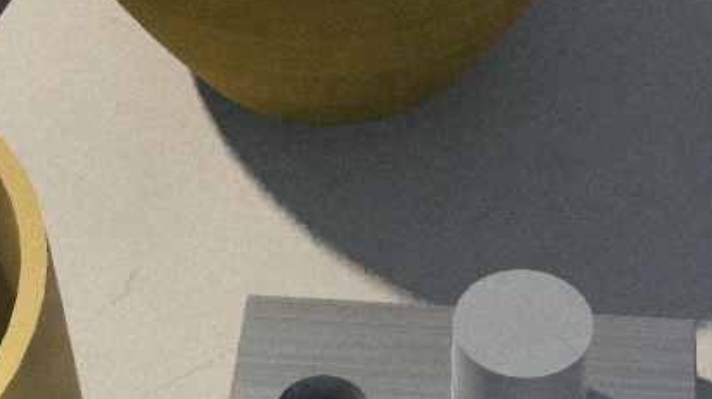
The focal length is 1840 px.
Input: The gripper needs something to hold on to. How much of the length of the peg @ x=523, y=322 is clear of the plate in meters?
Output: 0.02
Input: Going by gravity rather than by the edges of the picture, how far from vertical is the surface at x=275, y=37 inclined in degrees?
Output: 20
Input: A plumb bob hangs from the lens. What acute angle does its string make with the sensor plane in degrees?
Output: 47
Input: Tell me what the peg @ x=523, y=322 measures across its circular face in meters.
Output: 0.02
